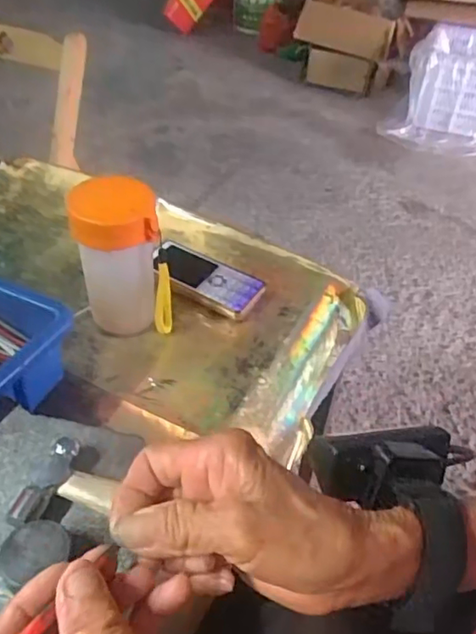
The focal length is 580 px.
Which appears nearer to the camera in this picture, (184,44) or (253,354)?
(253,354)

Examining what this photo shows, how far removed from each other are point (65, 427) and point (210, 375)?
0.153 metres

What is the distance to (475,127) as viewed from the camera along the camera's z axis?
2.002m

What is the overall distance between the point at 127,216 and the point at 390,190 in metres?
1.505

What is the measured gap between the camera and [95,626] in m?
0.201

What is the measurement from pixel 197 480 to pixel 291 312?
0.330 metres

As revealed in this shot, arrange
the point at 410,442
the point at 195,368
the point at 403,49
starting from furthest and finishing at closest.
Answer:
the point at 403,49 > the point at 195,368 > the point at 410,442

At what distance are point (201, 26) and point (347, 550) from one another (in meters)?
2.794

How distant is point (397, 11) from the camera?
209.4 cm

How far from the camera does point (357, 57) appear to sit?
88.06 inches

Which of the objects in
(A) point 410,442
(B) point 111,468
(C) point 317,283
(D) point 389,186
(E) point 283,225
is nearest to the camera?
(A) point 410,442

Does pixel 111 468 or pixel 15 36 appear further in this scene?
pixel 15 36

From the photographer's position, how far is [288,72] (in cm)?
232.3

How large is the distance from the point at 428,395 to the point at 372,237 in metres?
0.537

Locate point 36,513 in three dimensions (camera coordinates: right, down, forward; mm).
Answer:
(-118, 114, 330)

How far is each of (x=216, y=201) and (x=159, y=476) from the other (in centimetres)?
147.2

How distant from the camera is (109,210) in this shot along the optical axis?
449 mm

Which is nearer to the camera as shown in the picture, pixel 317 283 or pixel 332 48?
pixel 317 283

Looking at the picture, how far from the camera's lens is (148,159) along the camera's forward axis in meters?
1.838

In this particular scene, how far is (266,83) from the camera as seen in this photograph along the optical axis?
7.455 ft

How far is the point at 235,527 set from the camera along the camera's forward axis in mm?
223

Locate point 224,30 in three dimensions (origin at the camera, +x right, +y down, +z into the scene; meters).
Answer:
(-0.061, -1.278, 2.622)

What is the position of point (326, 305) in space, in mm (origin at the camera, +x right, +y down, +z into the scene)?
(90, -12, 589)
